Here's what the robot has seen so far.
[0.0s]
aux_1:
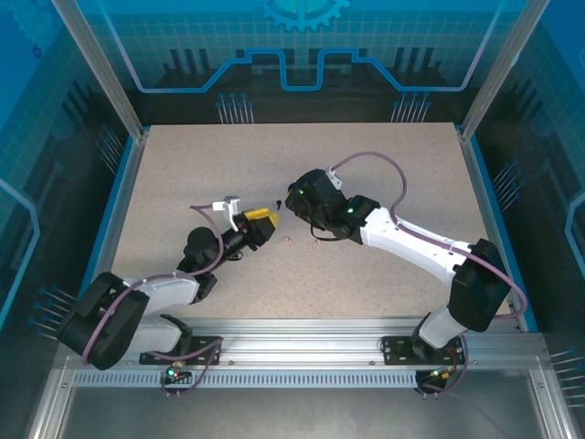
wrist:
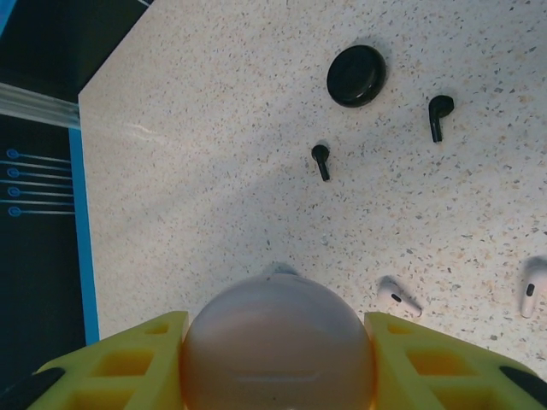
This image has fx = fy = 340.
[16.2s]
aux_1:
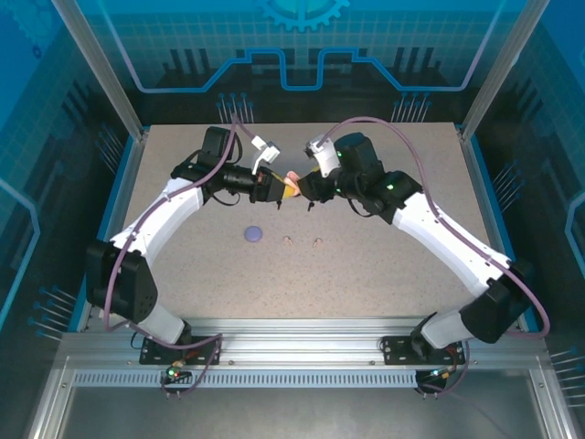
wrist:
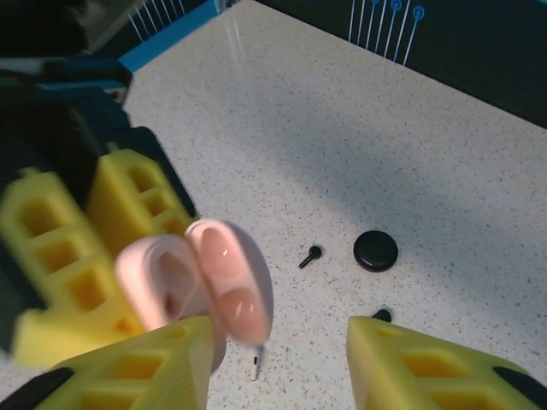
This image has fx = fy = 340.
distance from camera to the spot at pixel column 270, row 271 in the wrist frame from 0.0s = 331mm.
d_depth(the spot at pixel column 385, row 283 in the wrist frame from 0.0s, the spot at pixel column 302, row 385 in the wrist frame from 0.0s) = 183mm.
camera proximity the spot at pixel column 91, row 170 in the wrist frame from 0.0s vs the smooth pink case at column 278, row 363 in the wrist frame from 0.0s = The smooth pink case at column 278, row 363 in the wrist frame from 0.0s.
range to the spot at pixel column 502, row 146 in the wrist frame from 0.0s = 216mm.
